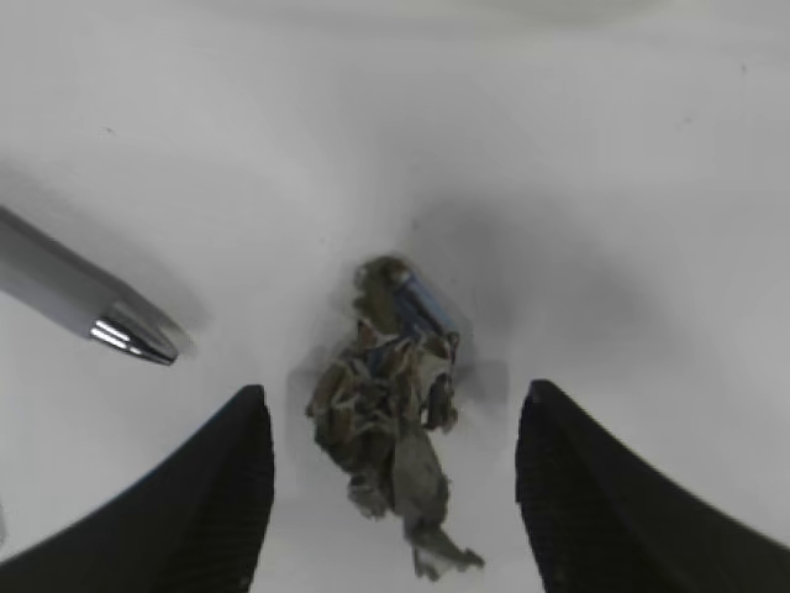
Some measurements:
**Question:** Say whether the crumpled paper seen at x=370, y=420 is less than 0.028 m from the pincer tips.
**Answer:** Yes

